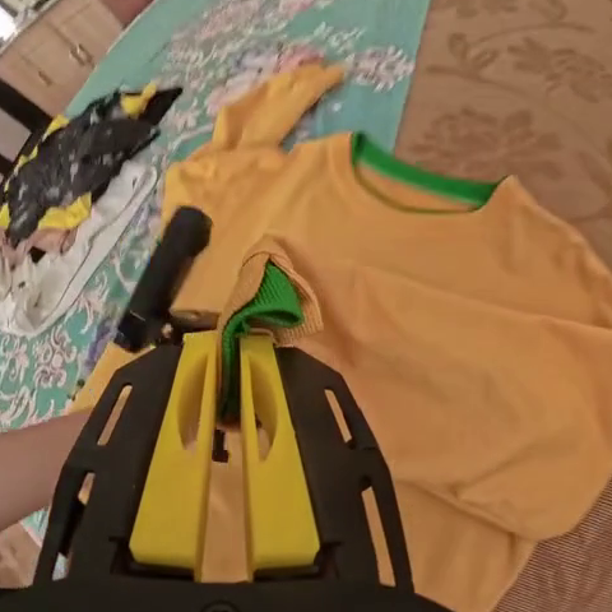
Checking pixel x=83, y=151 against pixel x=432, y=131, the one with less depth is pixel x=432, y=131.
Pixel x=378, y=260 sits 40.3 centimetres from the camera.
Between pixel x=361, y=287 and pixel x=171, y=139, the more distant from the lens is pixel x=171, y=139.
